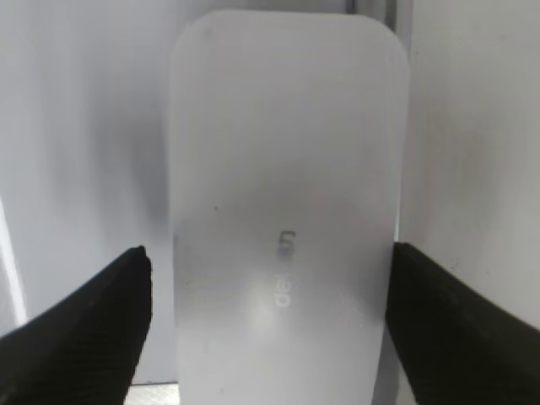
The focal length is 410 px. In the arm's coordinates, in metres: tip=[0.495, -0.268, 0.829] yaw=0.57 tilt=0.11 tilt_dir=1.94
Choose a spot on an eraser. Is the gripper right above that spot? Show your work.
Eraser: at (287, 212)
Going straight down, the gripper lands at: (267, 273)
Offset right in the image ≈ 0.005 m
Offset up in the image ≈ 0.021 m
Image right, in the arm's axes = (cos(yaw), sin(yaw)) = (cos(0.57), sin(0.57)) = (0.842, 0.540)
Image up, in the arm's axes = (-sin(yaw), cos(yaw)) = (-0.540, 0.842)
Move = offset right × image right + offset up × image up = 0.005 × (0.842, 0.540) + 0.021 × (-0.540, 0.842) = (-0.007, 0.020) m
New position = tip + move = (0.495, -0.268) + (-0.007, 0.020) = (0.488, -0.248) m
Length of the move = √((-0.007)² + 0.020²) = 0.021 m
Lined up (within 0.02 m)? 0.021 ≥ 0.02, so no
